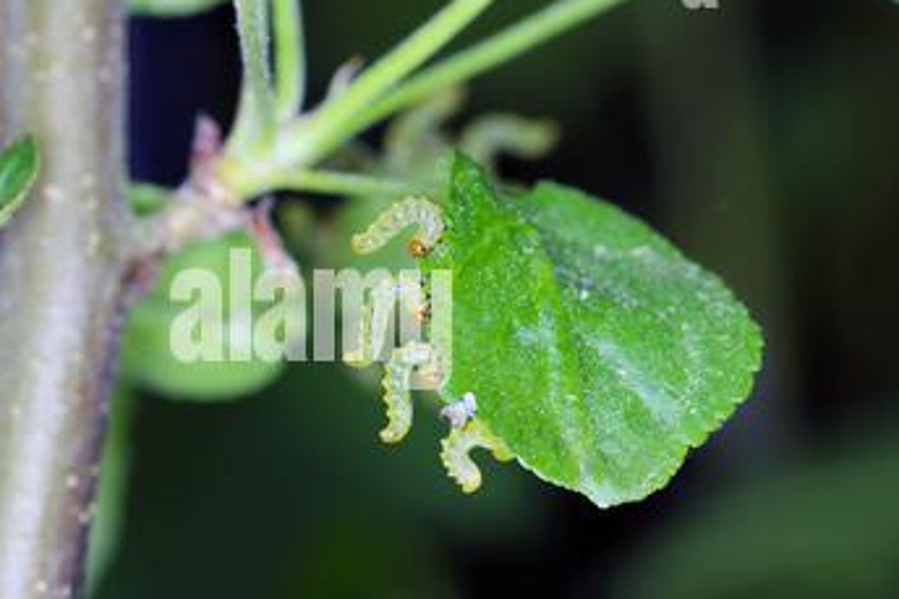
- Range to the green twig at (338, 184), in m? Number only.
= 0.268
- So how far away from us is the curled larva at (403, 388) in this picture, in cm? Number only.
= 24.5
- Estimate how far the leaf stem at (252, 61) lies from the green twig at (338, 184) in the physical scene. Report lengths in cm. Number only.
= 1.9
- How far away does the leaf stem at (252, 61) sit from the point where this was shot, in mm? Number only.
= 253
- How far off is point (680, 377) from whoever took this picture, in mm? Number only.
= 248
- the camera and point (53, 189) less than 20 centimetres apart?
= no
